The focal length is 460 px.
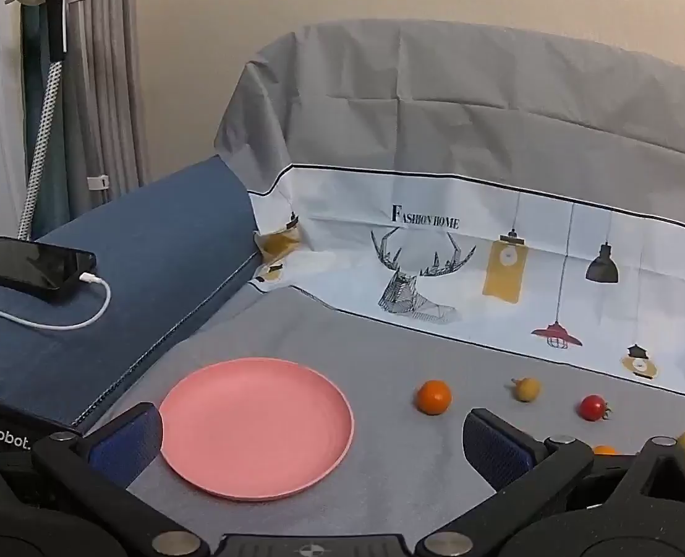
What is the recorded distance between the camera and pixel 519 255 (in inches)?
28.62

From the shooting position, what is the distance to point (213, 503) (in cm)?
37.1

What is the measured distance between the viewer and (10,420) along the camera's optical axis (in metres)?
0.12

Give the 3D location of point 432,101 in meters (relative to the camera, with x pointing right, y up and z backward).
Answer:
(0.150, 0.291, -0.714)

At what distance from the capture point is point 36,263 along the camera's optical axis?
404mm

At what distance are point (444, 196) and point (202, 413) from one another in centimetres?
50.5

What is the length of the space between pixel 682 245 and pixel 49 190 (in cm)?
123.1

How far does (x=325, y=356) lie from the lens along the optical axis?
0.59 m

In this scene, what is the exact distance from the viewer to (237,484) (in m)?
0.39

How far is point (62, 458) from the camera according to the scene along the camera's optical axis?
0.07 meters

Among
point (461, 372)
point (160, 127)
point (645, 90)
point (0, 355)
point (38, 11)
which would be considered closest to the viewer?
point (0, 355)

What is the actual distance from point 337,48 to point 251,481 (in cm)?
69.2

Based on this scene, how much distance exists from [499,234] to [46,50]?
0.95 meters

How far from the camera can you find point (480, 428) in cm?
11.8

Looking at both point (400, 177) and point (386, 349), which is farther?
point (400, 177)

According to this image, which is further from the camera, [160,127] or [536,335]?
[160,127]

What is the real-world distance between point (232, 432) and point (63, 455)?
1.315ft

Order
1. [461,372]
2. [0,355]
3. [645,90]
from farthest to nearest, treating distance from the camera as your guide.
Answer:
[645,90] → [461,372] → [0,355]

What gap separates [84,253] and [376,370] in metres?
0.37

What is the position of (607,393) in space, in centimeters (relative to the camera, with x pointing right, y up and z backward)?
(35.1, -14.6, -52.4)

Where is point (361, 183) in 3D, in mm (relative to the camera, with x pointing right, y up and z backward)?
(34, 162, -778)

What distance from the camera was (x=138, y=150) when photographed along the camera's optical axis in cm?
110.3

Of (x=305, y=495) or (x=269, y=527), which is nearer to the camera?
(x=269, y=527)
